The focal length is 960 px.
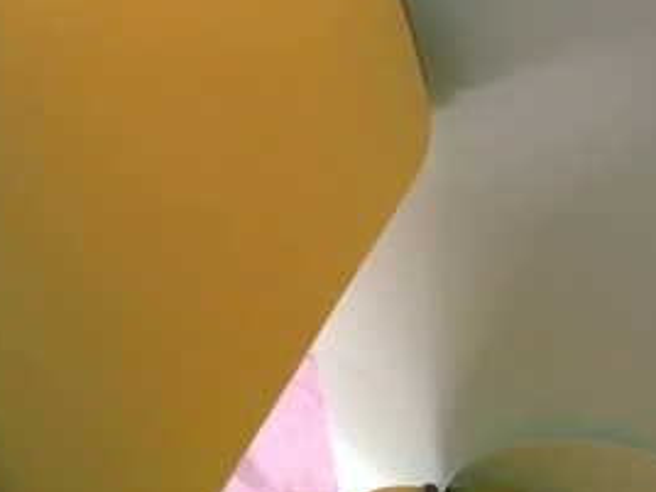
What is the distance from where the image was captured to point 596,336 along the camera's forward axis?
0.075 m

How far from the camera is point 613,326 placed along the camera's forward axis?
73 millimetres

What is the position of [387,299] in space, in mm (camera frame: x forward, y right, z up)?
(92, 6, -5)

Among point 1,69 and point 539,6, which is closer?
point 1,69

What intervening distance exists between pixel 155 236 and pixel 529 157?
3.6 centimetres

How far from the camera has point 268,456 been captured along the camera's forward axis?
0.122 meters

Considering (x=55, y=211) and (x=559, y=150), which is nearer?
(x=55, y=211)

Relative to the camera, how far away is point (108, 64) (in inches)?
1.69

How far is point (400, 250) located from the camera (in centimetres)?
8.8

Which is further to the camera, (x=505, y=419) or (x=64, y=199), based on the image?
(x=505, y=419)

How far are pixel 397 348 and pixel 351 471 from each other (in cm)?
2.2

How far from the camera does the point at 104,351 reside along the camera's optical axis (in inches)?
1.74

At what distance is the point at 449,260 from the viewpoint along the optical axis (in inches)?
3.31

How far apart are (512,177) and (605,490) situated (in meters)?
0.028

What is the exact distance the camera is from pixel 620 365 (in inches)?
2.94

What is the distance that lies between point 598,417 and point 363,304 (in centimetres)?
2.7

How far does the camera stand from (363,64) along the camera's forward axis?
0.197ft

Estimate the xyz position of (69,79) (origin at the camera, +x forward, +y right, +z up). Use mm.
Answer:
(41, -11, 7)

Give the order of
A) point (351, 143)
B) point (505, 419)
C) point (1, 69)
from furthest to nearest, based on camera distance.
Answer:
point (505, 419), point (351, 143), point (1, 69)

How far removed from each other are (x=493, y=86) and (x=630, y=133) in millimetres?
12

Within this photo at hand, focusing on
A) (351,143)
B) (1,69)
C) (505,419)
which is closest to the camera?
(1,69)

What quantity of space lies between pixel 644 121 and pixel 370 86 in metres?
0.019

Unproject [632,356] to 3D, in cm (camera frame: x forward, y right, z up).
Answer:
(7.3, 2.4, -0.9)
